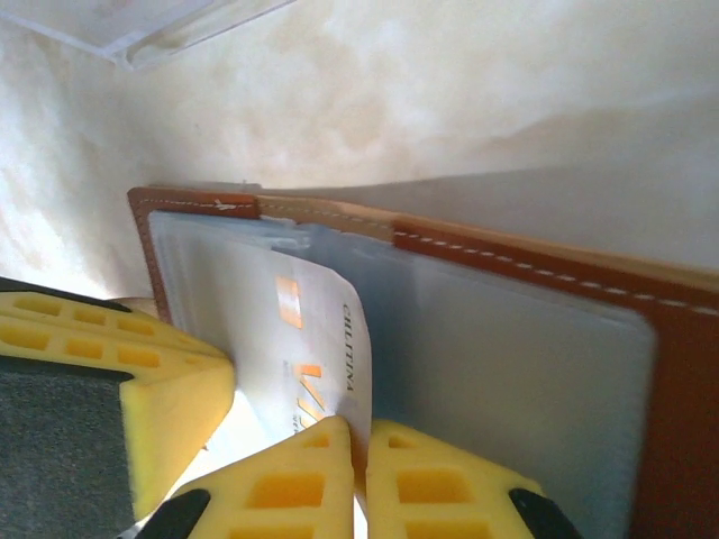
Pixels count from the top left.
**Question:** Give the depth of the card holder located at (x=539, y=337) relative to the camera. (Unit: inches) Round it. Reply in plain English.
**Answer:** 3in from the camera.

**Question:** What depth would a depth sensor at the camera report for the table located at (x=449, y=101), in inches? Round it. Reply in plain English.
**Answer:** Roughly 3in.

**Question:** Work out how far the surface at (x=454, y=27) is from the card holder located at (x=539, y=337). (Unit: inches) Round it. Reply in plain English.
**Answer:** Close to 2in.

**Question:** The surface at (x=539, y=441) is how far from the camera, in inches? Round it. Reply in plain English.
**Answer:** Around 3in.

